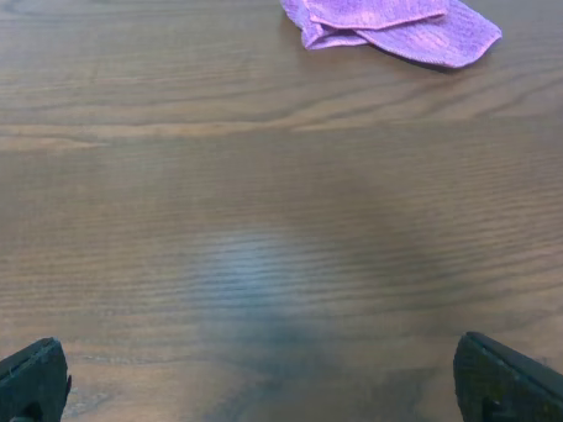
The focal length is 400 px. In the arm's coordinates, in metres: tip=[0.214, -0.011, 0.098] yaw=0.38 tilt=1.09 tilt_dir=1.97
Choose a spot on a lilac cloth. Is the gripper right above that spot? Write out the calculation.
Lilac cloth: at (432, 31)
Going straight down, the gripper lands: below the picture
Gap right in the picture: about 0.158 m
Gap up in the picture: about 0.325 m
Picture right, in the arm's axes = (cos(yaw), sin(yaw)) = (cos(0.38), sin(0.38)) = (0.929, 0.371)
Picture up, in the arm's axes = (-sin(yaw), cos(yaw)) = (-0.371, 0.929)
Move = gap right * picture right + gap up * picture up = 0.158 * (0.929, 0.371) + 0.325 * (-0.371, 0.929) = (0.026, 0.361) m
Goal = tip + move = (0.214, -0.011) + (0.026, 0.361) = (0.240, 0.350) m
Distance to move = sqrt(0.026^2 + 0.361^2) = 0.362 m
Lined up (within 0.02 m)? 0.362 >= 0.02, so no
